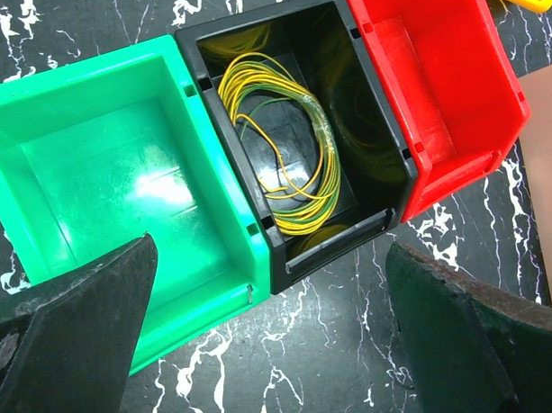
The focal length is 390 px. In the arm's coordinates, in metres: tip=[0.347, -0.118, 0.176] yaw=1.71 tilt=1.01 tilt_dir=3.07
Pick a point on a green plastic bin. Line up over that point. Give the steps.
Green plastic bin: pixel (88, 139)
Where the gripper would land: (204, 241)
Gap right in the image ≈ -0.084 m
Gap up in the image ≈ 0.072 m
Image right, in the arm's axes = (cos(yaw), sin(yaw)) = (cos(1.71), sin(1.71)) = (-0.139, 0.990)
Image up, in the arm's axes = (-sin(yaw), cos(yaw)) = (-0.990, -0.139)
Move = gap right * image right + gap up * image up = -0.084 * (-0.139, 0.990) + 0.072 * (-0.990, -0.139) = (-0.060, -0.093) m
Goal = tip + move = (0.347, -0.118) + (-0.060, -0.093) = (0.287, -0.211) m
Distance to move = sqrt((-0.060)^2 + (-0.093)^2) = 0.111 m
Lined up already (within 0.02 m)? 0.111 >= 0.02, so no
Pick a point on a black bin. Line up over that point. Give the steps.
Black bin: pixel (301, 30)
Where the gripper would land: (204, 241)
Gap right in the image ≈ 0.060 m
Gap up in the image ≈ 0.156 m
Image right, in the arm's axes = (cos(yaw), sin(yaw)) = (cos(1.71), sin(1.71)) = (-0.139, 0.990)
Image up, in the arm's axes = (-sin(yaw), cos(yaw)) = (-0.990, -0.139)
Move = gap right * image right + gap up * image up = 0.060 * (-0.139, 0.990) + 0.156 * (-0.990, -0.139) = (-0.163, 0.038) m
Goal = tip + move = (0.347, -0.118) + (-0.163, 0.038) = (0.184, -0.080) m
Distance to move = sqrt((-0.163)^2 + 0.038^2) = 0.167 m
Lined up already (within 0.02 m)? 0.167 >= 0.02, so no
